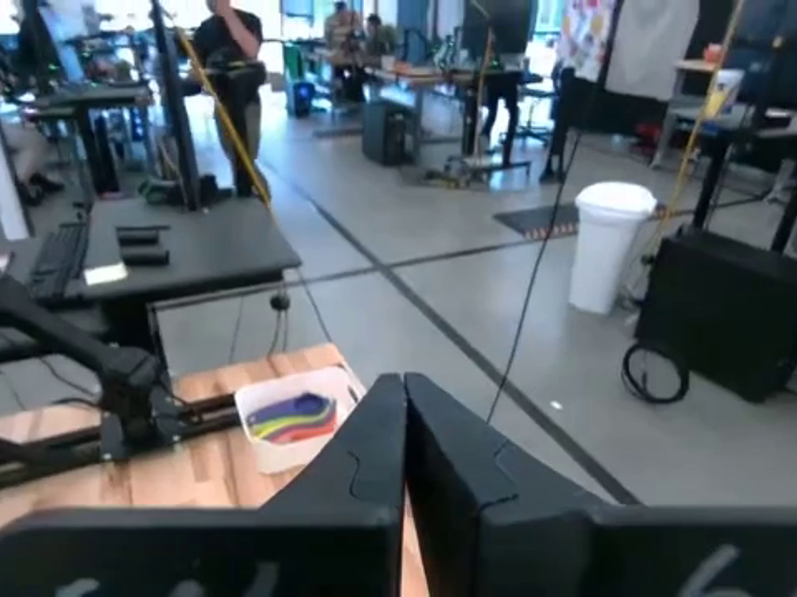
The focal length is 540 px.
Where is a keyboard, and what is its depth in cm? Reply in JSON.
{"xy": [53, 262], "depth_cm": 124.9}
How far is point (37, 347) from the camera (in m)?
1.002
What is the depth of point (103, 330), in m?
1.084
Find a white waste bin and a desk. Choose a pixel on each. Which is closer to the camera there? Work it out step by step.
White waste bin: pixel (610, 241), depth: about 276.4 cm
Desk: pixel (188, 249), depth: about 123.7 cm
Comparison: 123.7 < 276.4
Closer: desk
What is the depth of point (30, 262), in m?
1.273
